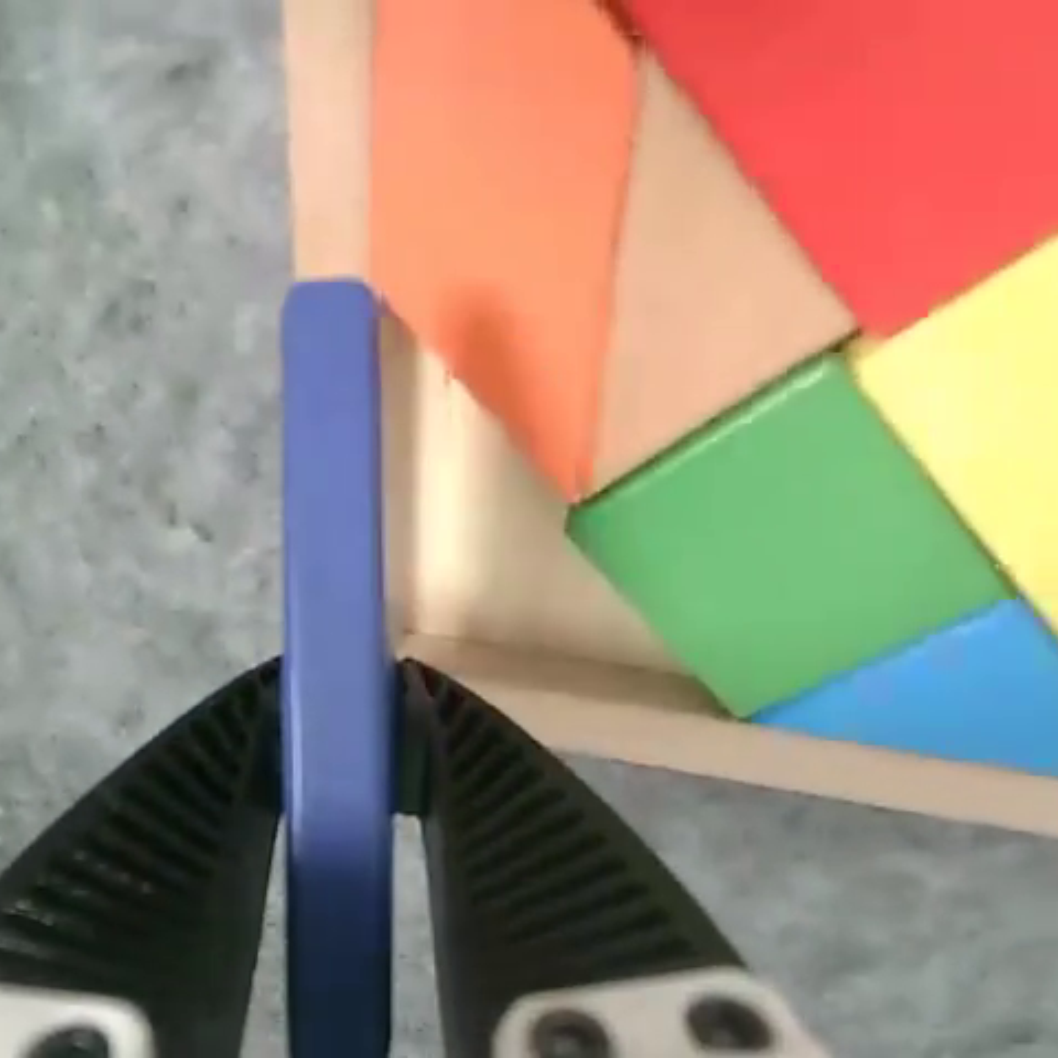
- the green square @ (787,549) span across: 3.6 cm.
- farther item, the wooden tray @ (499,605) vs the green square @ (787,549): The wooden tray.
